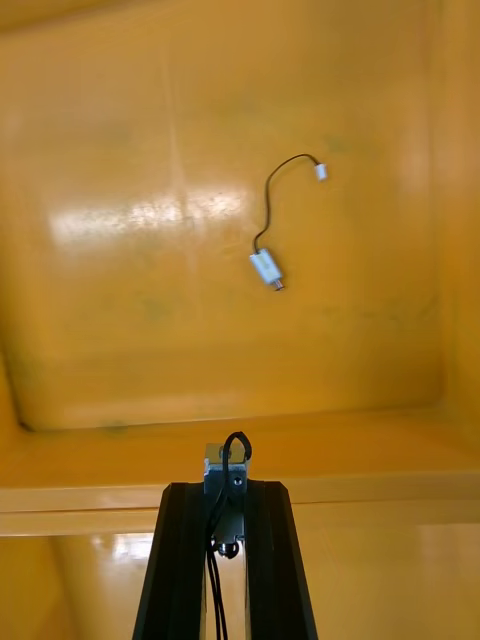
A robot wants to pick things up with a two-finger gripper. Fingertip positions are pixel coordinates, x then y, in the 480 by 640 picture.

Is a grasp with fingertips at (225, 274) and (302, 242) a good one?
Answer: Yes

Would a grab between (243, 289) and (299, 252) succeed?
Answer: Yes

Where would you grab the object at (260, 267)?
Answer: [[247, 284], [292, 256]]

